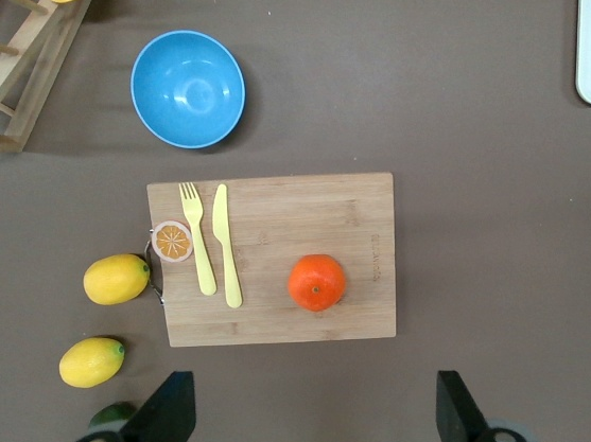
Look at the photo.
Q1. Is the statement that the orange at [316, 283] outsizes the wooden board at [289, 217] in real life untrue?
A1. Yes.

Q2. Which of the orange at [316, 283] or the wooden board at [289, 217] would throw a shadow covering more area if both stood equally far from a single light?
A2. The wooden board.

